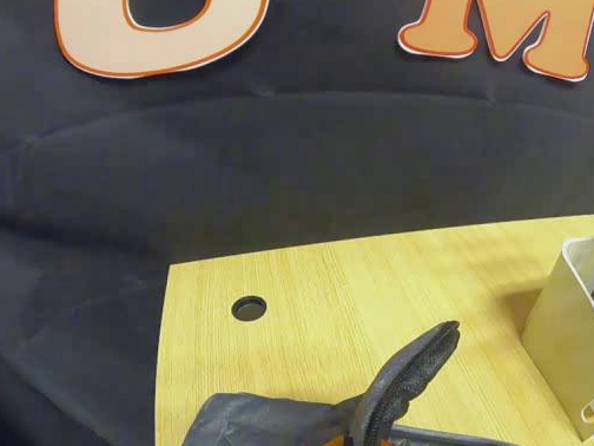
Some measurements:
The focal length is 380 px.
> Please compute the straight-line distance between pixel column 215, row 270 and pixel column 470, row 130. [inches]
21.3
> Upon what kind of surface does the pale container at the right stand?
A light wood-grain tabletop
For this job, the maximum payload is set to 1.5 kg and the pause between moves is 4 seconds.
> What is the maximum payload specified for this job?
The maximum payload is specified as 1.5 kg.
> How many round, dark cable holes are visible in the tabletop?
One
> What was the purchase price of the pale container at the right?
The photo cannot tell.
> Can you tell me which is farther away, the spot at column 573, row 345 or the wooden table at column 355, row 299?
wooden table
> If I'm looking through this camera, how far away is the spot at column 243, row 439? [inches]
13.9
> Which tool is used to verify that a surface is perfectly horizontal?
A spirit level
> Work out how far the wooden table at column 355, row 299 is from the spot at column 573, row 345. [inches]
13.8
